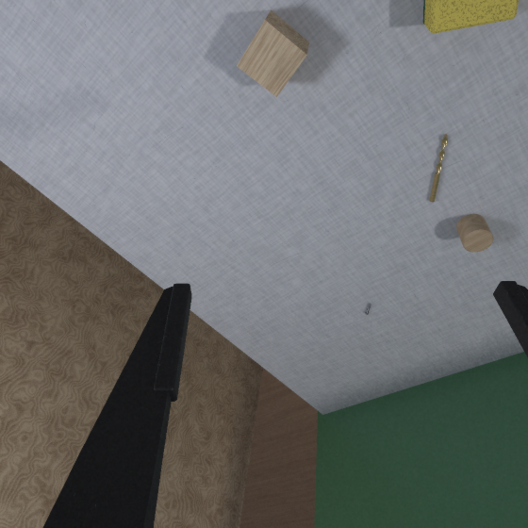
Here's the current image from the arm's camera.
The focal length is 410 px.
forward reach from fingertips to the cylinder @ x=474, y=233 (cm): 22.4
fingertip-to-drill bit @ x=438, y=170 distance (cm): 32.1
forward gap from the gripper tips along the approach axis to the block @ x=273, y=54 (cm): 25.4
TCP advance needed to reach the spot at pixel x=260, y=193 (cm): 28.7
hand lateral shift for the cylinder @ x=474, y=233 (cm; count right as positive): +19.1
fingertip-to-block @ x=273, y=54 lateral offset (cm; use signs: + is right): -1.6
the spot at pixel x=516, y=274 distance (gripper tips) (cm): 43.7
